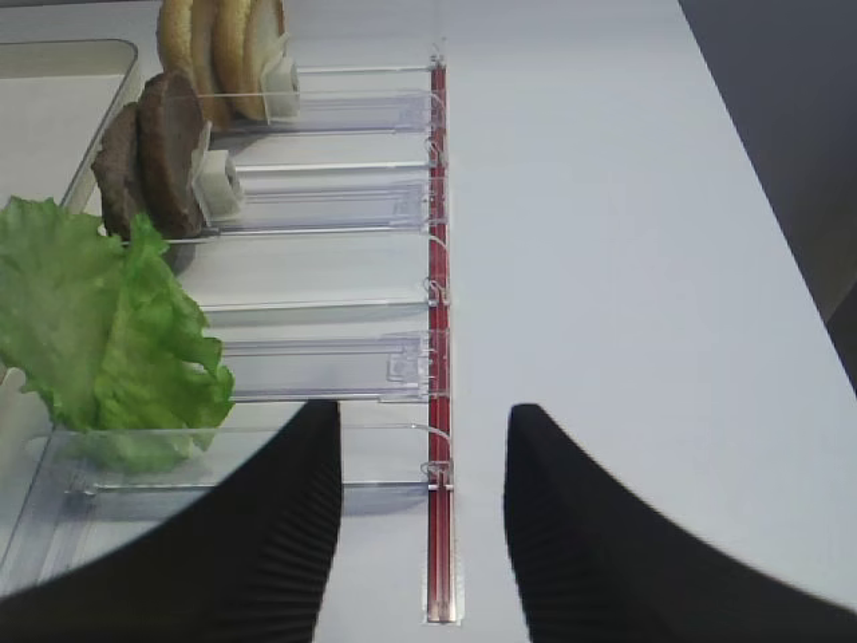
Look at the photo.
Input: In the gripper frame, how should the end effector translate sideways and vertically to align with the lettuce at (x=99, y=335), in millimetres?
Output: Left 154 mm, down 60 mm
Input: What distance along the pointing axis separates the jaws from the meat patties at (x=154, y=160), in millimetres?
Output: 226 mm
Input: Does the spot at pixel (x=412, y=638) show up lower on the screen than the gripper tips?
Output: Yes
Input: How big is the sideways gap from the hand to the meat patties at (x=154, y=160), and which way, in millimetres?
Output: Left 136 mm
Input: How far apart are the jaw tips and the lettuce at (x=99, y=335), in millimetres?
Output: 242 mm
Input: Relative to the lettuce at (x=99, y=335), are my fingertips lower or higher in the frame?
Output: Lower
